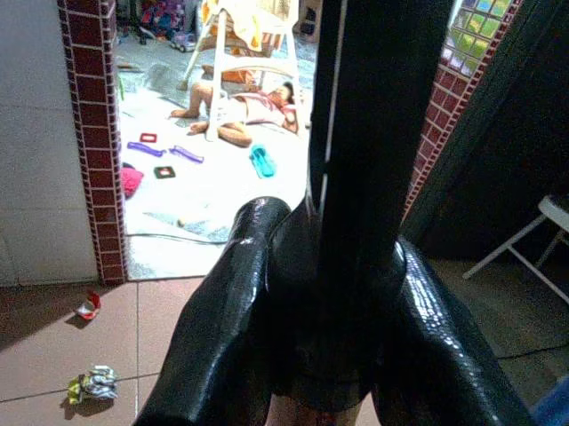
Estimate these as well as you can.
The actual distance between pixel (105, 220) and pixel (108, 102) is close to 295 mm.
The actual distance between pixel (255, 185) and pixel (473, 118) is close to 839 mm.
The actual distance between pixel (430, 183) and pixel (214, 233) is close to 730 mm.
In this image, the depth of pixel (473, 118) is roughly 1033 mm.
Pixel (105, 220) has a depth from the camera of 862 mm.
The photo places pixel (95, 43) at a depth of 638 mm.
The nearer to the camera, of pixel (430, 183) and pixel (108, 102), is pixel (108, 102).
